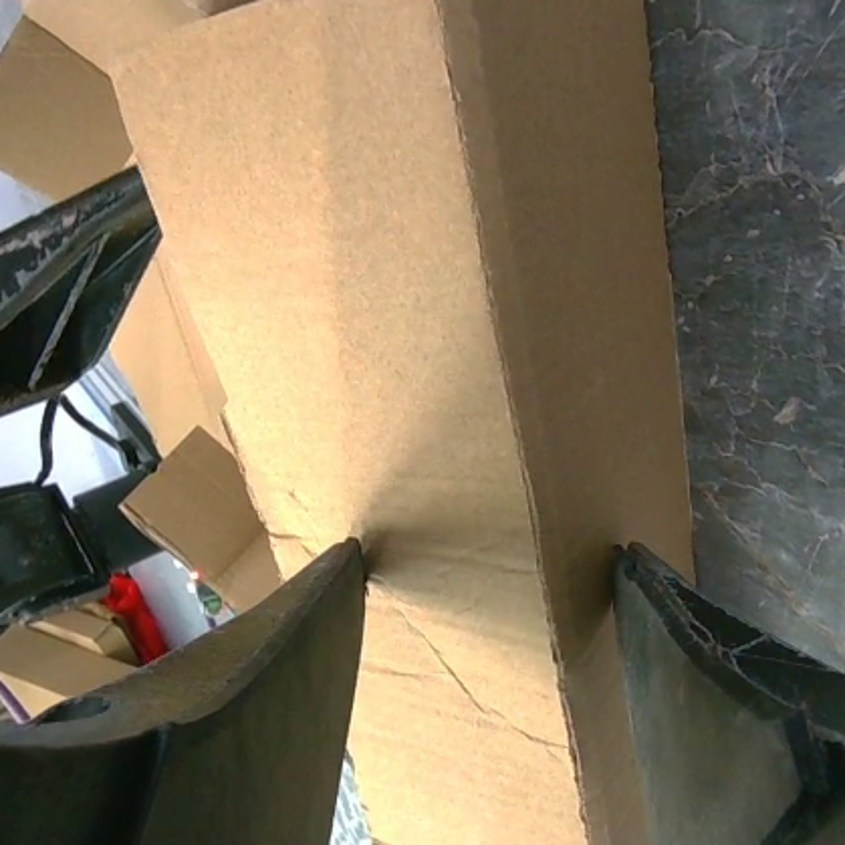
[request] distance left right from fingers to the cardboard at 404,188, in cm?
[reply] My estimate is 1 centimeter left.
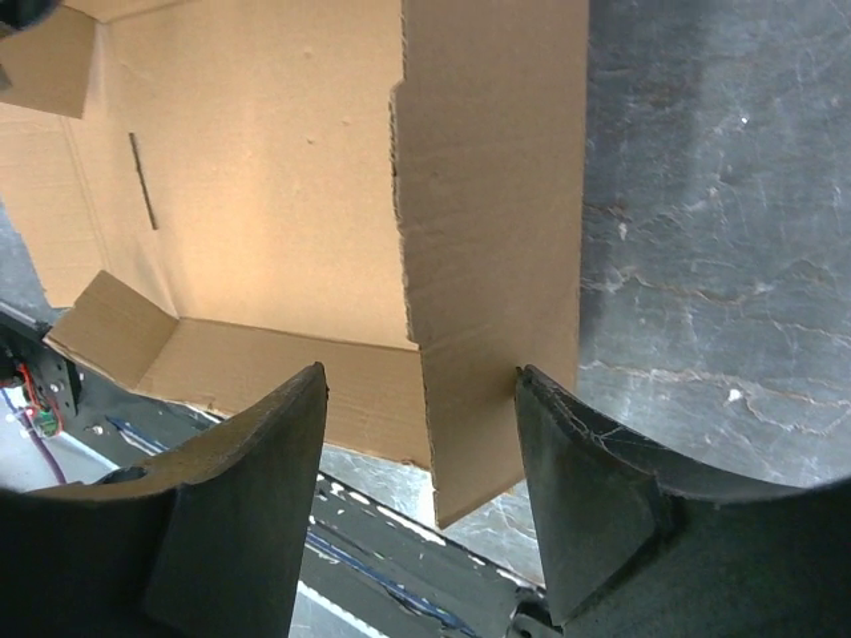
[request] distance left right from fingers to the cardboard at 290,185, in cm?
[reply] My estimate is 7 centimeters left.
